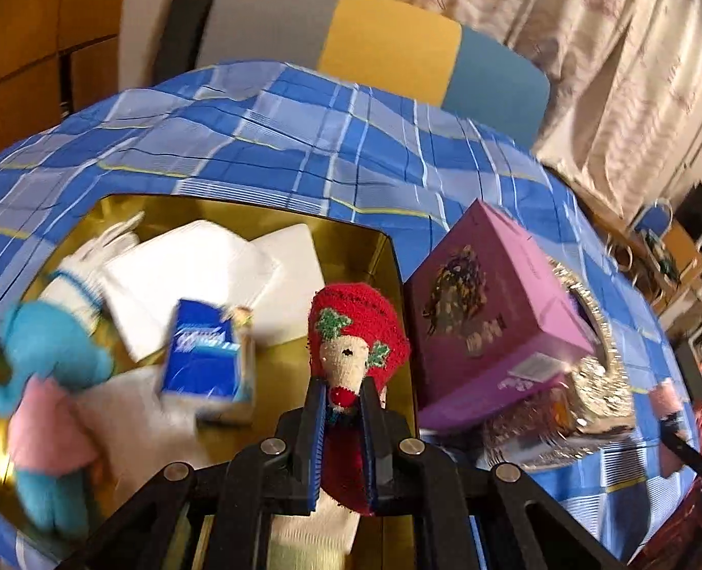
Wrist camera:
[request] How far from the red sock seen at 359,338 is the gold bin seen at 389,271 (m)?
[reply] Approx. 0.13 m
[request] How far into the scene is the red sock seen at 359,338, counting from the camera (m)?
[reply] Approx. 0.12 m
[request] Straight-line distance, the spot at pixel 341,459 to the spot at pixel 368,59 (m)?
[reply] Approx. 0.95 m
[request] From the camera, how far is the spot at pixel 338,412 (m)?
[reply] Approx. 0.10 m
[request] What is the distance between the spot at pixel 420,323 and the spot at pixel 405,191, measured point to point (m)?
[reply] Approx. 0.27 m
